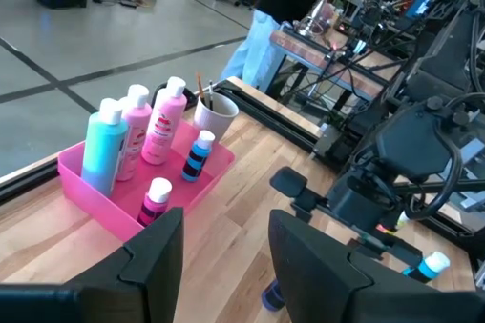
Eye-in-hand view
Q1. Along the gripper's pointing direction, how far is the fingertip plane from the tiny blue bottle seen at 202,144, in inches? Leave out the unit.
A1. 16.2

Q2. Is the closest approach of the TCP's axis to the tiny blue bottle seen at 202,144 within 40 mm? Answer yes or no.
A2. no

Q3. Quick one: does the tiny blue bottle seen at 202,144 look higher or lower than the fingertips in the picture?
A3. higher

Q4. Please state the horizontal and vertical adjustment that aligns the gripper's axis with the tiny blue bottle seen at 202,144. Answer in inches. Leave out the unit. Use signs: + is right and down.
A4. -0.2, 3.0

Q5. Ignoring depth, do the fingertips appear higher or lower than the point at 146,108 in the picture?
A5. lower

